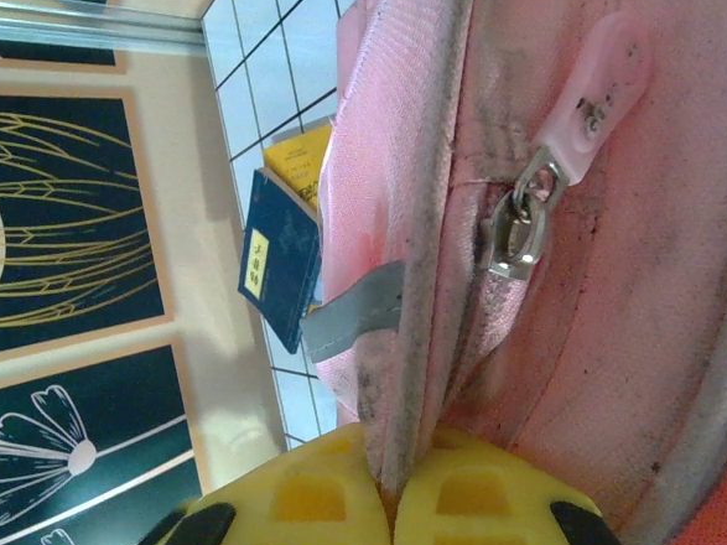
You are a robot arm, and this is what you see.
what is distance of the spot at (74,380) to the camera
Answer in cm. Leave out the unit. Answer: 63.9
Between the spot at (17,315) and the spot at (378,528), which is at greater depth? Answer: spot at (17,315)
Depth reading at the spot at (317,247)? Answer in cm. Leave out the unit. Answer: 50.2
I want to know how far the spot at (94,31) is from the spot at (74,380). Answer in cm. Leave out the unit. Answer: 46.1
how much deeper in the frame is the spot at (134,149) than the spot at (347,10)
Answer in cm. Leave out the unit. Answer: 29.7
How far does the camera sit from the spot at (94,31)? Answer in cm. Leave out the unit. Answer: 65.1
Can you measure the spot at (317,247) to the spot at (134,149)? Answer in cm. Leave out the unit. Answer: 36.3
